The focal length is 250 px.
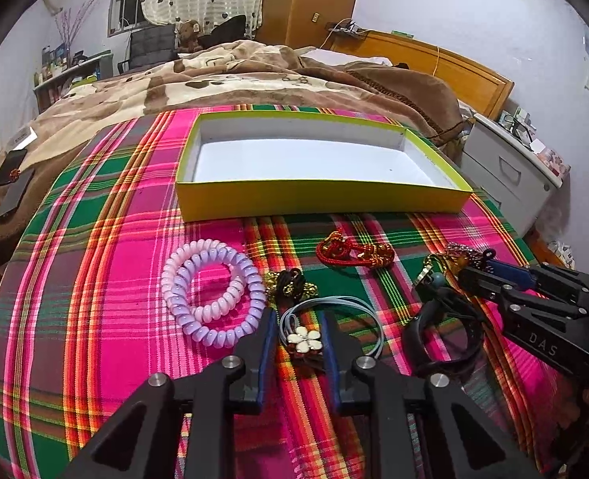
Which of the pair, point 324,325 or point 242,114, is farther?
point 242,114

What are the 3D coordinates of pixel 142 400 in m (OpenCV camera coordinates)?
(-0.046, 0.047, 0.050)

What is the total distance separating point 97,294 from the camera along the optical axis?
0.115 metres

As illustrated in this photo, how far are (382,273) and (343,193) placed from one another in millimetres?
65

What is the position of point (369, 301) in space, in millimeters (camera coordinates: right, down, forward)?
(46, 38, 143)

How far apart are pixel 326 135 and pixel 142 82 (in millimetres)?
854

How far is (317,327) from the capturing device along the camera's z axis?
0.128 m

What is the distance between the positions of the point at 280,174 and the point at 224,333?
0.509ft

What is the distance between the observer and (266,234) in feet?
0.556

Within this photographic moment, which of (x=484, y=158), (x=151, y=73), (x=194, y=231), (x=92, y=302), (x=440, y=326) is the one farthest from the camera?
(x=151, y=73)

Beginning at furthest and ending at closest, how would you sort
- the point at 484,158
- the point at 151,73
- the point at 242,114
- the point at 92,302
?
the point at 151,73 → the point at 484,158 → the point at 242,114 → the point at 92,302

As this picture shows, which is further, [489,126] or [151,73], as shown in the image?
[151,73]

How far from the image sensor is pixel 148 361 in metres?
0.098

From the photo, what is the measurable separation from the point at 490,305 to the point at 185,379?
218 mm

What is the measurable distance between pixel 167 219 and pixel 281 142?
0.526ft

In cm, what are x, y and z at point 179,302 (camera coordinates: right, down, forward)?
(-5.8, 3.1, 11.0)

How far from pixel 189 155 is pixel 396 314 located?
0.200m

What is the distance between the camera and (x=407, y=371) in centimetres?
11.3

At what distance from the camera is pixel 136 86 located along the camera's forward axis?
622 millimetres

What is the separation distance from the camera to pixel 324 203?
0.183 metres

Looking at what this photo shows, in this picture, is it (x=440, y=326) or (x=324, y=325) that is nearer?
(x=324, y=325)

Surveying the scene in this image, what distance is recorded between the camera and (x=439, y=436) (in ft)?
0.133

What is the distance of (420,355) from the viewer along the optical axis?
0.351 feet
